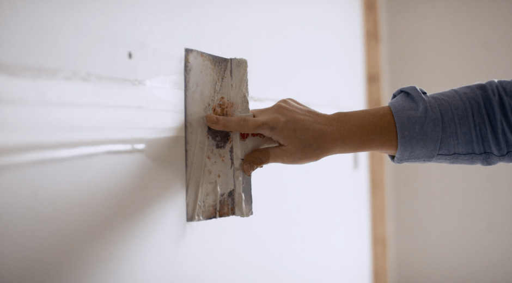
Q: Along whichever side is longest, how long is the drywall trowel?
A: About 23.5 centimetres.
